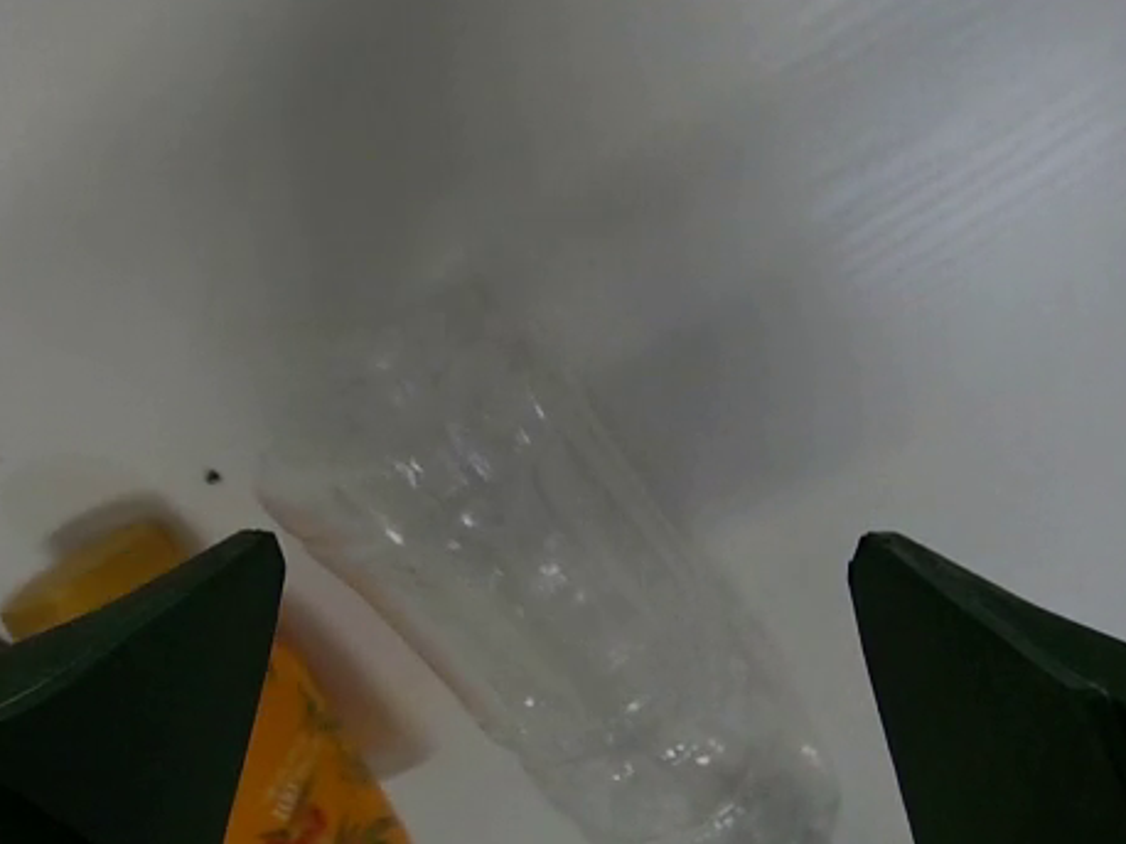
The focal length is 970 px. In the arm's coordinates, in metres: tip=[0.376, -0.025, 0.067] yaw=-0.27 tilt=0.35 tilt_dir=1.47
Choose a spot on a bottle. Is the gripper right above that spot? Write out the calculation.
Bottle: at (446, 471)
Going straight down, the gripper lands at: (586, 334)
Error right in the picture ~ -0.034 m
Error up in the picture ~ -0.037 m
Picture right, in the arm's axes = (cos(yaw), sin(yaw)) = (cos(-0.27), sin(-0.27)) = (0.964, -0.267)
Picture up, in the arm's axes = (-sin(yaw), cos(yaw)) = (0.267, 0.964)
Move = error right * picture right + error up * picture up = -0.034 * (0.964, -0.267) + (-0.037) * (0.267, 0.964) = (-0.043, -0.027) m
Goal = tip + move = (0.376, -0.025) + (-0.043, -0.027) = (0.333, -0.052) m
Distance to move = sqrt((-0.043)**2 + (-0.027)**2) = 0.051 m
Lined up (within 0.02 m)? 0.051 >= 0.02, so no
